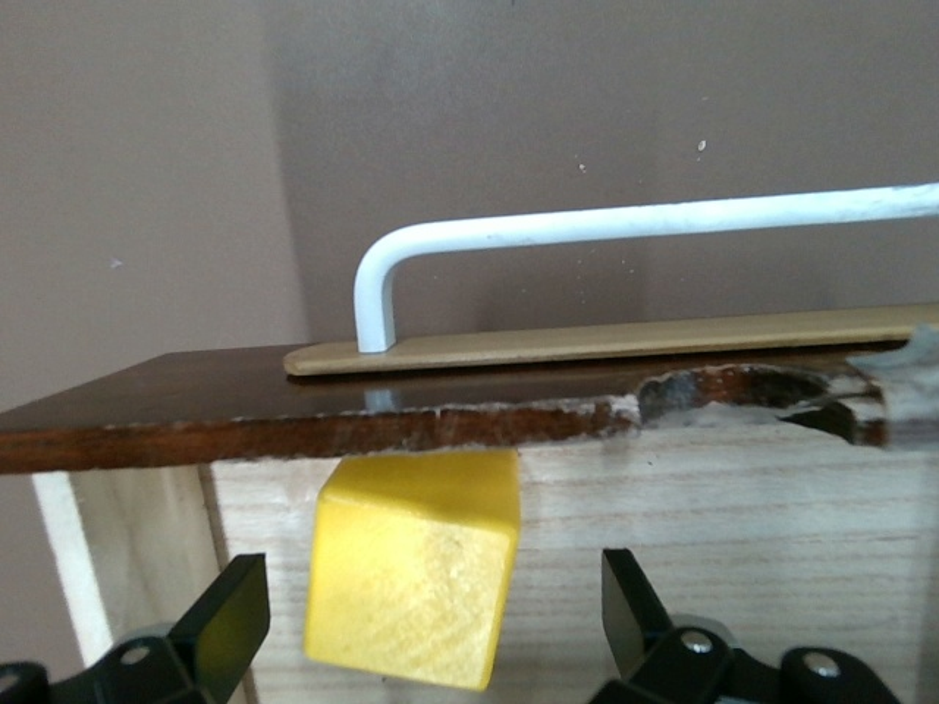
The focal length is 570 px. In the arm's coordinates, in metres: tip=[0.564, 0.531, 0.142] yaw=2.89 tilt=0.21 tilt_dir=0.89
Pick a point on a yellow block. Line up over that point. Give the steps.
Yellow block: pixel (417, 568)
Spot straight below the gripper: (435, 560)
Gap right in the picture ~ -0.001 m
Gap up in the picture ~ 0.018 m
Picture right, in the arm's axes = (cos(yaw), sin(yaw)) = (cos(2.89), sin(2.89)) = (-0.969, 0.249)
Picture up, in the arm's axes = (-sin(yaw), cos(yaw)) = (-0.249, -0.969)
Move = gap right * picture right + gap up * picture up = -0.001 * (-0.969, 0.249) + 0.018 * (-0.249, -0.969) = (-0.004, -0.018) m
New position = tip + move = (0.564, 0.531) + (-0.004, -0.018) = (0.560, 0.513) m
Length of the move = sqrt((-0.004)**2 + (-0.018)**2) = 0.018 m
Lined up to begin with (within 0.02 m)? 0.018 < 0.02, so yes
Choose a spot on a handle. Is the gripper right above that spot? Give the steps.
Handle: pixel (587, 228)
Spot straight below the gripper: (435, 560)
Gap right in the picture ~ 0.039 m
Gap up in the picture ~ 0.095 m
Picture right, in the arm's axes = (cos(yaw), sin(yaw)) = (cos(2.89), sin(2.89)) = (-0.969, 0.249)
Picture up, in the arm's axes = (-sin(yaw), cos(yaw)) = (-0.249, -0.969)
Move = gap right * picture right + gap up * picture up = 0.039 * (-0.969, 0.249) + 0.095 * (-0.249, -0.969) = (-0.061, -0.082) m
New position = tip + move = (0.564, 0.531) + (-0.061, -0.082) = (0.503, 0.449) m
Length of the move = sqrt((-0.061)**2 + (-0.082)**2) = 0.102 m
Lined up (within 0.02 m)? 0.102 >= 0.02, so no
